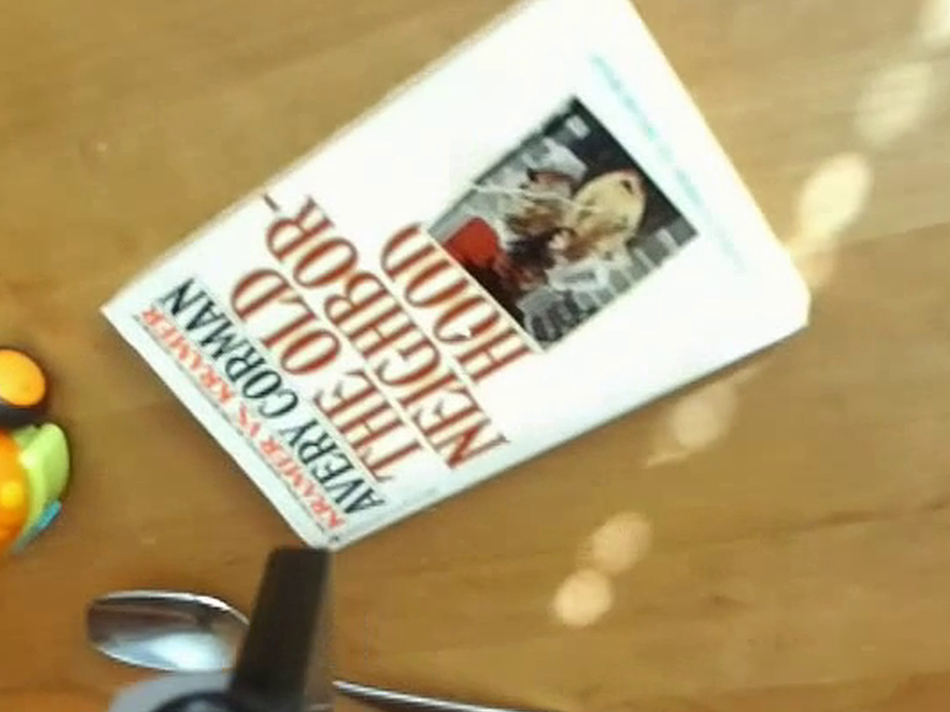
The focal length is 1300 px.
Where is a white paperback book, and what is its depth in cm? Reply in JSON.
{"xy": [512, 261], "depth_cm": 34.9}
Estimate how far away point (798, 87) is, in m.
0.320
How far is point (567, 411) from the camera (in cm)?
37.3
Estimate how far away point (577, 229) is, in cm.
33.8
